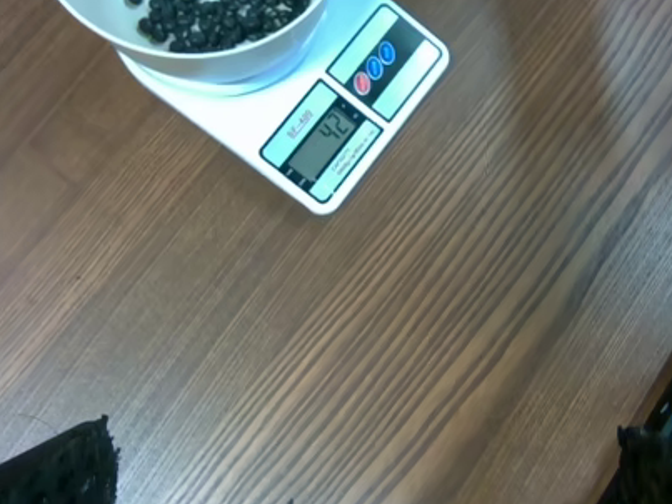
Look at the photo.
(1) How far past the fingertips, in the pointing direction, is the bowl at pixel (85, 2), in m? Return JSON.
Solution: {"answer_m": 0.255}
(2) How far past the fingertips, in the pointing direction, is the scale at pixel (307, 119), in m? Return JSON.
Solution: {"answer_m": 0.292}
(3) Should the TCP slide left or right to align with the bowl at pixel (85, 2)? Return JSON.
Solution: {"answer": "left"}
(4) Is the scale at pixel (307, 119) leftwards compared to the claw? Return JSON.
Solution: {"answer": true}
